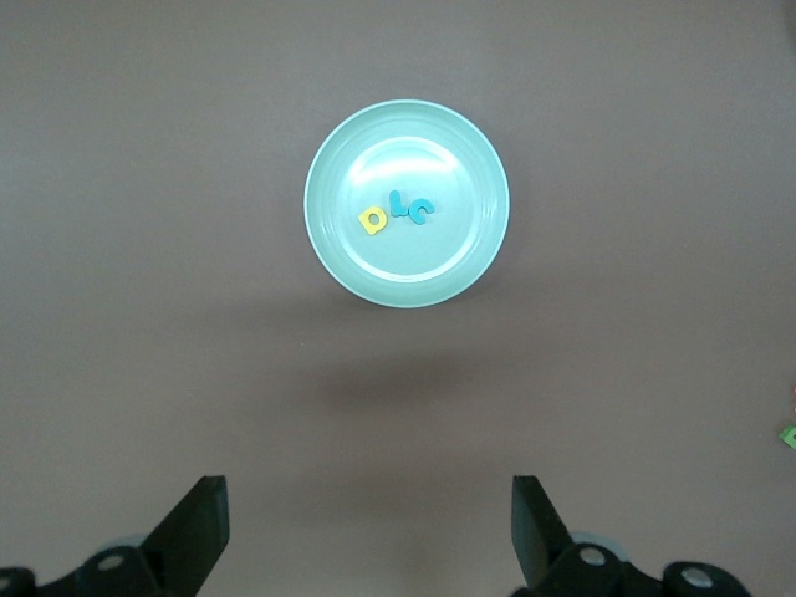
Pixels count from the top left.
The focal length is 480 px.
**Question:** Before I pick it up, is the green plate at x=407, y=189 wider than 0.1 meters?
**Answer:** Yes

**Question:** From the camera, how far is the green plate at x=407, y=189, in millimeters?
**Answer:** I'd say 483 millimeters.

